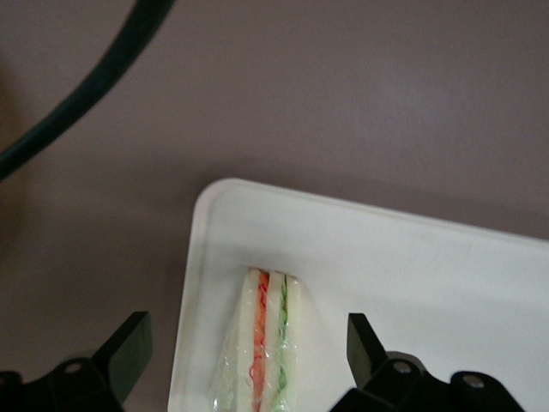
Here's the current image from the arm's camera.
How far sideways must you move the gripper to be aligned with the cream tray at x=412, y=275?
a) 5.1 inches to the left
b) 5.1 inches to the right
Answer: b) 5.1 inches to the right
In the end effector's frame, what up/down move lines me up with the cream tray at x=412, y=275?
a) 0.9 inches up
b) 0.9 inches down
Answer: b) 0.9 inches down
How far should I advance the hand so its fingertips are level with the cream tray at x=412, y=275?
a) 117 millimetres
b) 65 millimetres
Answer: a) 117 millimetres
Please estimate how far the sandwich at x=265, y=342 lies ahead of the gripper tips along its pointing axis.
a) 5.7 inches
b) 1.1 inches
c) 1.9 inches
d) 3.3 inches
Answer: d) 3.3 inches
